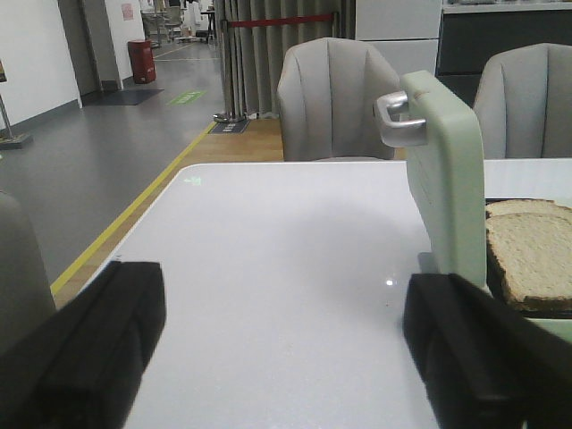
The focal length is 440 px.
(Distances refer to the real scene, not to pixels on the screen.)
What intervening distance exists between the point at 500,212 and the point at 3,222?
0.65 metres

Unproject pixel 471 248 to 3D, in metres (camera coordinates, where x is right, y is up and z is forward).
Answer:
(0.155, -0.045, 0.369)

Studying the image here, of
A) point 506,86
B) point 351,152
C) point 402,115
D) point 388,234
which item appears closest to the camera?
point 402,115

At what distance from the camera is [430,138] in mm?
371

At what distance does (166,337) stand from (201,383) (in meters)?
0.08

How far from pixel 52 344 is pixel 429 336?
2.84 inches

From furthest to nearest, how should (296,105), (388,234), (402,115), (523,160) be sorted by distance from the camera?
(296,105) > (523,160) > (388,234) > (402,115)

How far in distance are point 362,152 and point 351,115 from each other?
0.523 feet

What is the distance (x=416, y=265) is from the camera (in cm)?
57.8

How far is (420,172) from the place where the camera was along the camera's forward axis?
46.8 centimetres

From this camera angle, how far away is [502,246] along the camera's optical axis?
1.515 feet

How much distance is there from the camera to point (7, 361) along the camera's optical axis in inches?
2.86

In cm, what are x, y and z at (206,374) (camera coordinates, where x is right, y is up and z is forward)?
(-7.8, -17.5, 42.9)

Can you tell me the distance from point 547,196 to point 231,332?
1.930 feet

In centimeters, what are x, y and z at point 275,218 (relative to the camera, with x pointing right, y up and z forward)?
(-1.8, -3.9, 71.8)

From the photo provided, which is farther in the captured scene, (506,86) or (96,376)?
(506,86)

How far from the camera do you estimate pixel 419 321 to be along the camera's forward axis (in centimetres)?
9.8

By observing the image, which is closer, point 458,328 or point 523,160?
point 458,328

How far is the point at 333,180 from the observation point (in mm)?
847

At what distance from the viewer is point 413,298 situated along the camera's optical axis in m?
0.10

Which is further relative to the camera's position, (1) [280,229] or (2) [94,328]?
(1) [280,229]

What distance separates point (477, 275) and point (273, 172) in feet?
1.85

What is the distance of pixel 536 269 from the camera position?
42.7cm
